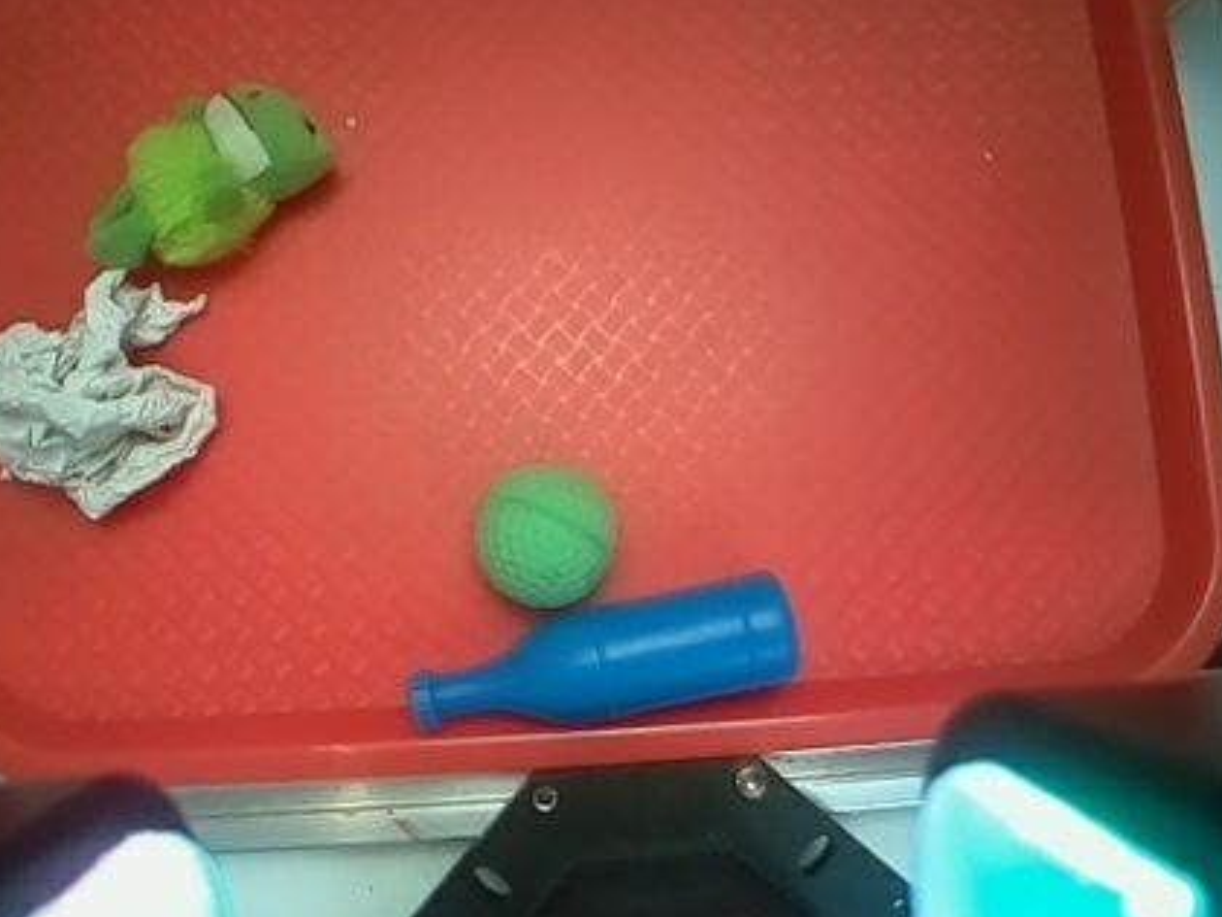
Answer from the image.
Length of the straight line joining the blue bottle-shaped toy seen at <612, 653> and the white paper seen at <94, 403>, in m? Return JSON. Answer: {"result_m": 0.166}
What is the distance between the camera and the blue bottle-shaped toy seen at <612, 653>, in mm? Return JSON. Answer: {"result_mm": 265}
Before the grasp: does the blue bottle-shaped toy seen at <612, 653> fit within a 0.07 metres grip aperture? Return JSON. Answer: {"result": true}
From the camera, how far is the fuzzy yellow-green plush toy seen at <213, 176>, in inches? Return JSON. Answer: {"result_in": 10.7}
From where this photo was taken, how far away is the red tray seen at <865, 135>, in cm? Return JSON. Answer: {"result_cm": 30.4}
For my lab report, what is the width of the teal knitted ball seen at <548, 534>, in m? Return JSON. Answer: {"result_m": 0.040}
